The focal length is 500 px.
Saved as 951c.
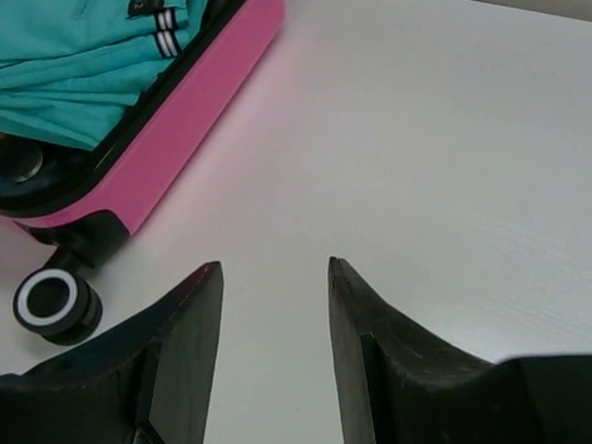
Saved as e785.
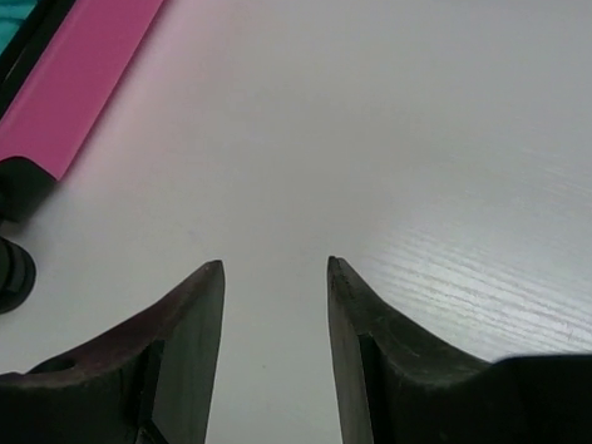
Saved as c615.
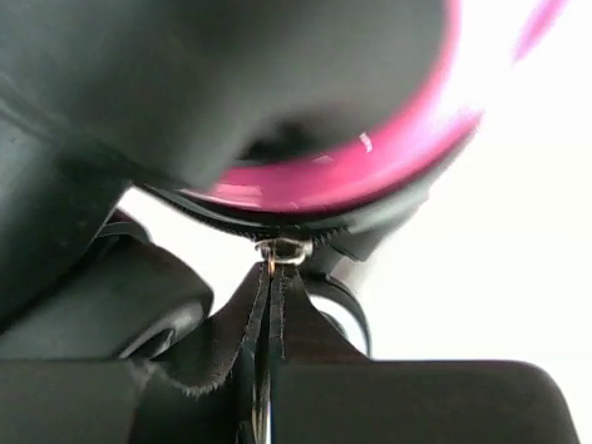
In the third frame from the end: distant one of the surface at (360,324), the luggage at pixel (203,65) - the luggage at pixel (203,65)
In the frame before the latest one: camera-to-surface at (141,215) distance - 14.4 inches
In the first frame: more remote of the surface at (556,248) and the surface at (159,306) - the surface at (556,248)
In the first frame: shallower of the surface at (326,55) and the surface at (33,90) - the surface at (33,90)
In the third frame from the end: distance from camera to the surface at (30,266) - 18.0 inches
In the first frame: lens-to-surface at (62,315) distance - 14.9 inches
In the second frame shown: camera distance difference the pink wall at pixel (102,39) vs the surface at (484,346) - 1.9 inches
